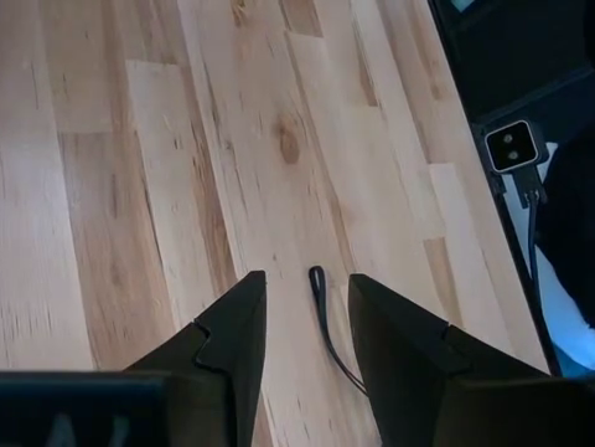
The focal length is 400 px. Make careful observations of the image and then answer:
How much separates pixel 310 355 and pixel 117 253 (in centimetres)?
13.7

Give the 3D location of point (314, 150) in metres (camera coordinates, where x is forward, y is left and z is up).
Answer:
(0.312, -0.012, 0.056)

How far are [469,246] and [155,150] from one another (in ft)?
0.98

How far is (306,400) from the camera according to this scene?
252 millimetres

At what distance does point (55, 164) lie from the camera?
0.21 m

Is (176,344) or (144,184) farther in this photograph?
(144,184)

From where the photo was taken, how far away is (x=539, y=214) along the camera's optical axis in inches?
16.71

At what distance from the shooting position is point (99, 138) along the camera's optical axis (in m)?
0.22

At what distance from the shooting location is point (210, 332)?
0.07 meters

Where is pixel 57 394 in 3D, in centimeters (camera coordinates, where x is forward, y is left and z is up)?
(3.3, 2.1, -1.5)

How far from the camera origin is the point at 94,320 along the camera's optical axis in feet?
0.65

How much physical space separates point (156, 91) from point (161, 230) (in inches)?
3.61

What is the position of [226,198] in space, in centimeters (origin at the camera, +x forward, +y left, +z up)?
(25.8, 4.6, 1.6)

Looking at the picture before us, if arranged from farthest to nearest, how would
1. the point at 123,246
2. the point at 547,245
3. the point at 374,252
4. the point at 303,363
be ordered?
the point at 547,245, the point at 374,252, the point at 303,363, the point at 123,246

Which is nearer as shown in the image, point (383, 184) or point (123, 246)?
point (123, 246)

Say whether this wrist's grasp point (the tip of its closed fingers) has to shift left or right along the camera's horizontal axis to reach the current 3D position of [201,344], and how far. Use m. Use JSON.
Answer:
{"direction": "left", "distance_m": 0.019}

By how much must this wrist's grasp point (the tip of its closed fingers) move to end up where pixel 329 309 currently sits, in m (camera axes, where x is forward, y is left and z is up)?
(0.170, -0.018, -0.040)

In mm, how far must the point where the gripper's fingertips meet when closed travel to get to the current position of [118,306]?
138

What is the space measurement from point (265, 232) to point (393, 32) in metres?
0.28

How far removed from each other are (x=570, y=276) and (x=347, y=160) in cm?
27.3

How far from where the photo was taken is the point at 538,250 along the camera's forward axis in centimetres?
43.2

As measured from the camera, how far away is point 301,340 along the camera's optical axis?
10.30 inches

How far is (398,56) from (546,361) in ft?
1.11

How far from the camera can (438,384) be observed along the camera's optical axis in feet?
0.20

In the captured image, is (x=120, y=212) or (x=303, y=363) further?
(x=303, y=363)

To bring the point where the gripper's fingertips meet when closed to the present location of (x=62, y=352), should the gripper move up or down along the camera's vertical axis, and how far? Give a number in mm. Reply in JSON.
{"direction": "down", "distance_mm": 42}

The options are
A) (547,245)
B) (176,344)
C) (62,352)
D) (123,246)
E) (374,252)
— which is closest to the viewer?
(176,344)
